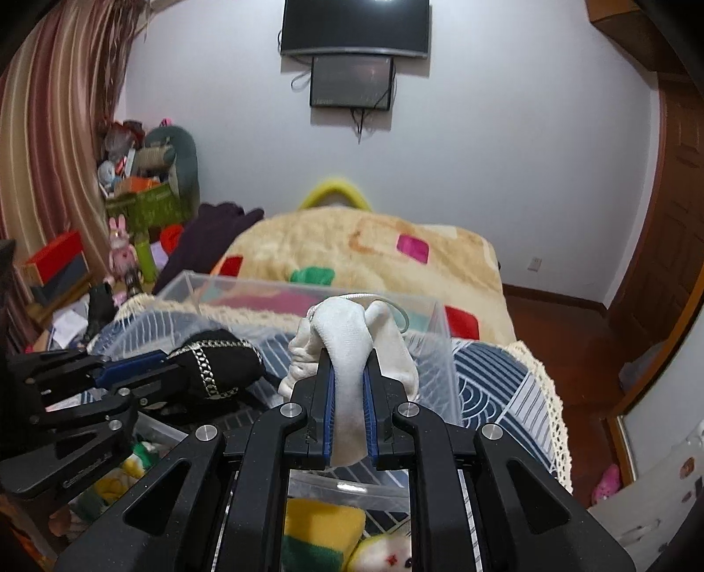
Estimate the camera's range to the white cloth at <348, 348>. Report lengths in metres. Answer: 0.109
Estimate the camera's range to point <561, 229>. Report lengths in metres. Answer: 1.245
Estimate the camera's range to point <391, 513>. Report lengths in metres. Answer: 0.134
Estimate the camera's range to point <541, 368>. Report lengths in metres. Answer: 0.236
Estimate the camera's range to point <277, 103>. Report lengths in metres. Answer: 1.161
